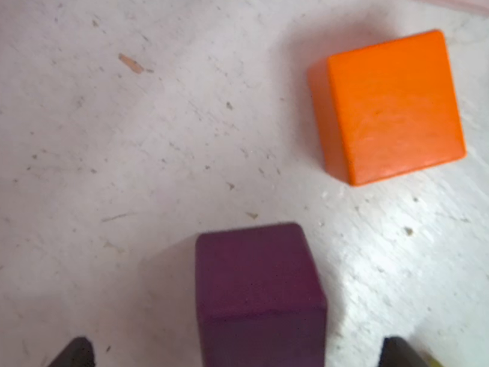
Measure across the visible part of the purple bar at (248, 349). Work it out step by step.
Physical size ≈ 2.8 cm
Opposite edges: (202, 355), (325, 340)
Apparent size = √((325 - 202)² + (355 - 340)²) = 124 px
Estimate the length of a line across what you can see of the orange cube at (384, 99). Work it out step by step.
Physical size ≈ 2.8 cm
Opposite edges: (371, 46), (402, 173)
Apparent size = √((402 - 371)² + (173 - 46)²) = 131 px
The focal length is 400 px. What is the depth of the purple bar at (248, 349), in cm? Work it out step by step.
Depth = focal length × physical size / apparent size = 400 × 2.8 / 124 = 9.0 cm
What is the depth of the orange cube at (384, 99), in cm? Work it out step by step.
Depth = focal length × physical size / apparent size = 400 × 2.8 / 131 = 8.5 cm
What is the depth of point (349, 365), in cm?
11.3
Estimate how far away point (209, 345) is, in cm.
9.2
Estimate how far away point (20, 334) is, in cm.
10.6
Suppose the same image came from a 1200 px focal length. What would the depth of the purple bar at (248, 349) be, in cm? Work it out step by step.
Depth = focal length × physical size / apparent size = 1200 × 2.8 / 124 = 27.1 cm
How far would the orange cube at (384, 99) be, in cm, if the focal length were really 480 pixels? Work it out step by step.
Depth = focal length × physical size / apparent size = 480 × 2.8 / 131 = 10.3 cm
